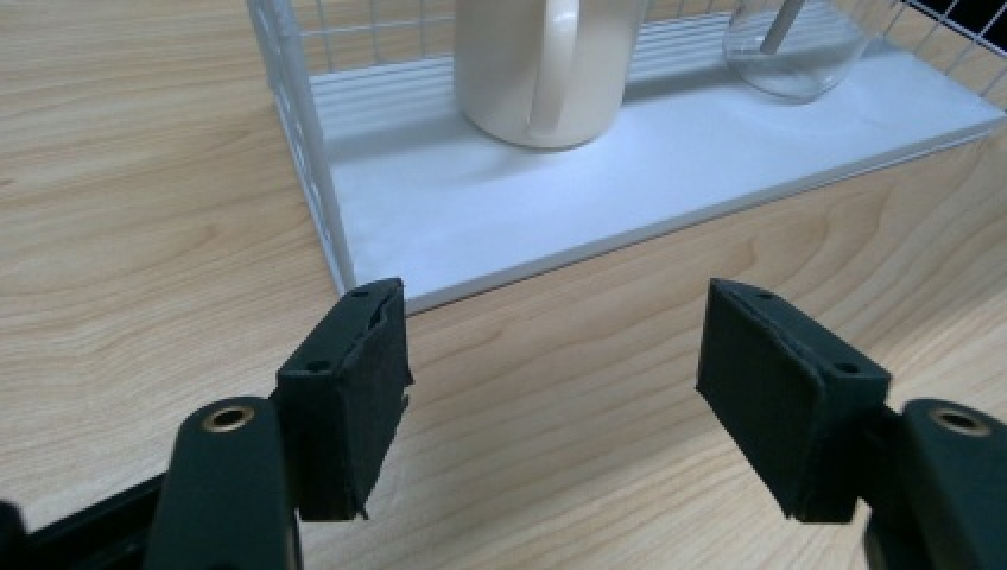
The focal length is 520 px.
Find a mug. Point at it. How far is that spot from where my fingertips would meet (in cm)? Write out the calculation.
Where the fingertips would meet: at (550, 314), depth ≈ 11.2 cm
Mug: at (554, 91), depth ≈ 18.3 cm
Ahead = object depth - fingertip depth = 18.3 - 11.2 = 7.1 cm
Right of the fingertips ≈ 0.8 cm
Down from the fingertips ≈ -7.5 cm
Straight-line distance = sqrt(ahead^2 + right^2 + down^2) = sqrt(7.1^2 + 0.8^2 + (-7.5)^2) = 10.4 cm
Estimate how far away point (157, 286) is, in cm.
20.0
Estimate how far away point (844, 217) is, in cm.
26.3
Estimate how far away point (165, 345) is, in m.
0.185
